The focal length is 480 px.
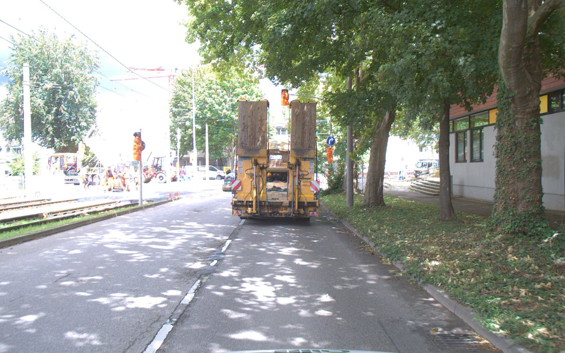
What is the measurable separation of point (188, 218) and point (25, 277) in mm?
8900

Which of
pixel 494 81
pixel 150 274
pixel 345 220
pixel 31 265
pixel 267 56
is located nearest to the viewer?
pixel 150 274

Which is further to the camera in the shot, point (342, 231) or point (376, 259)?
point (342, 231)

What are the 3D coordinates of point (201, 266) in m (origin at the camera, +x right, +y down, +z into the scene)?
(-1.40, 1.45, 7.79)

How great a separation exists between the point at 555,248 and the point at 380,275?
8.21ft

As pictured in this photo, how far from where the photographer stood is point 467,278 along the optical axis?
611 centimetres

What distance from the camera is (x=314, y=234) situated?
1205 centimetres

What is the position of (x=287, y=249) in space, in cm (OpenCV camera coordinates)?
(0, 148, 964)

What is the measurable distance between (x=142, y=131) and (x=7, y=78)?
5457 cm

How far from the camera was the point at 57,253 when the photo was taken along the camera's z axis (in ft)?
28.6

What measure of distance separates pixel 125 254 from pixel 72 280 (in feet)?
6.89

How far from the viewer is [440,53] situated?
824 cm

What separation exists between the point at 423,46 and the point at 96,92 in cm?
6683

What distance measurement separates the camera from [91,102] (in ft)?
217

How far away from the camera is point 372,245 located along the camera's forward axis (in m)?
10.2

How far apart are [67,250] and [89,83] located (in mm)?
59107

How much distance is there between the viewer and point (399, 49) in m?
8.78

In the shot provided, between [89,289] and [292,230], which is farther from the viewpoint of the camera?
[292,230]

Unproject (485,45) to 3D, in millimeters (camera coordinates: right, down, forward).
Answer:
(3570, -2195, 8538)

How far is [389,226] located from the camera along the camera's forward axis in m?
11.3

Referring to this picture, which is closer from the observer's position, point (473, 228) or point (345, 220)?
point (473, 228)

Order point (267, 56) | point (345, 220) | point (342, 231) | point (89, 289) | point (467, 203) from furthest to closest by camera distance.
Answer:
point (467, 203)
point (345, 220)
point (342, 231)
point (267, 56)
point (89, 289)

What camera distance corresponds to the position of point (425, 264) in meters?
7.18
